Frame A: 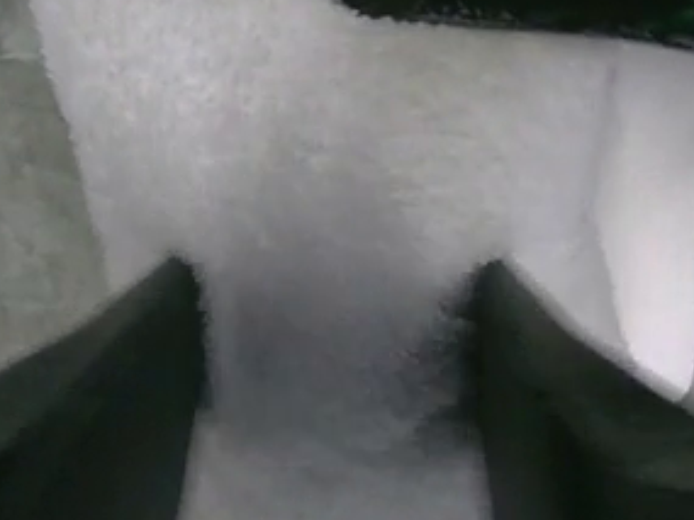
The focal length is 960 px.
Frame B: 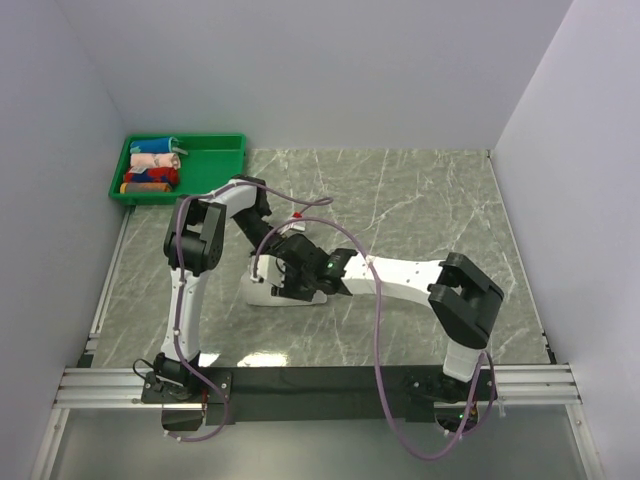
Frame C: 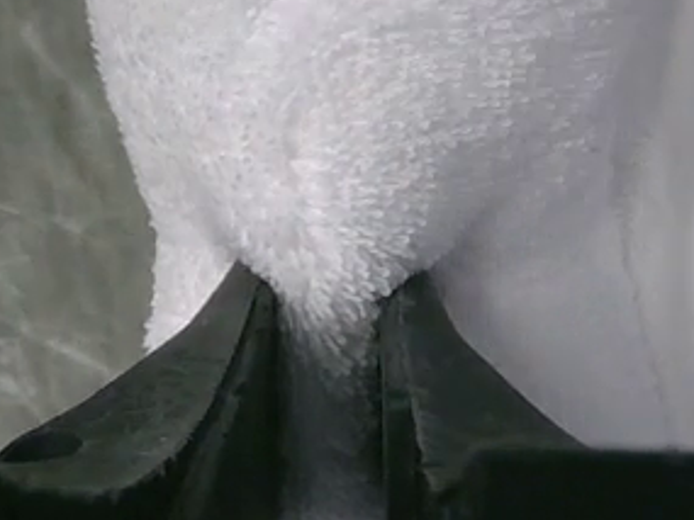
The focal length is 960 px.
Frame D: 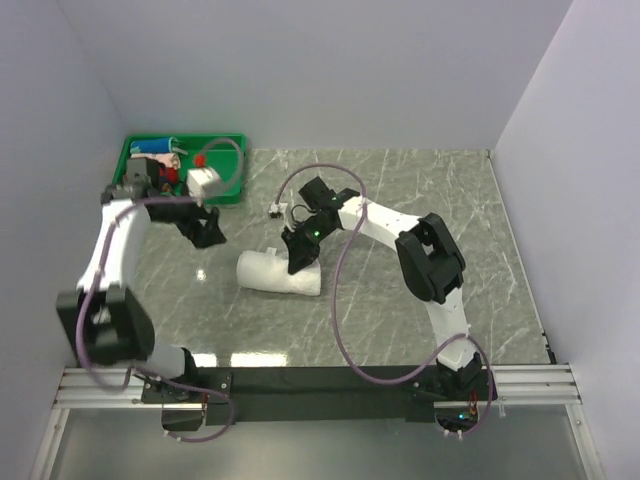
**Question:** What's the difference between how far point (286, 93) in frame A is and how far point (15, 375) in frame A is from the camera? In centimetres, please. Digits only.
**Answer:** 4.3

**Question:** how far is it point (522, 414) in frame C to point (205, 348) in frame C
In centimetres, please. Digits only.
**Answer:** 3.5

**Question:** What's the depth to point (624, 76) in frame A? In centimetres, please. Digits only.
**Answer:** 20.6

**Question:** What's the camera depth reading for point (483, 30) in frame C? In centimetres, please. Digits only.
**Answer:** 11.7

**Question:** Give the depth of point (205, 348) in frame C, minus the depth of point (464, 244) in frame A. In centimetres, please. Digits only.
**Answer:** -4.3

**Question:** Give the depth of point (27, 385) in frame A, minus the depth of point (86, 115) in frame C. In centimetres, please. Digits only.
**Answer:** -15.8

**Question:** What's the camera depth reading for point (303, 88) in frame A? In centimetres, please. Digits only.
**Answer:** 13.9

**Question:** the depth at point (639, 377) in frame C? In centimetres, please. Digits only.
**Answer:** 15.1

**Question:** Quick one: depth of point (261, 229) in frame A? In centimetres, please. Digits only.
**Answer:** 14.8

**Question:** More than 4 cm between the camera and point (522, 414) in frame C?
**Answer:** Yes

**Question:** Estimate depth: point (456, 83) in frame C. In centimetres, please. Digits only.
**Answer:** 11.7

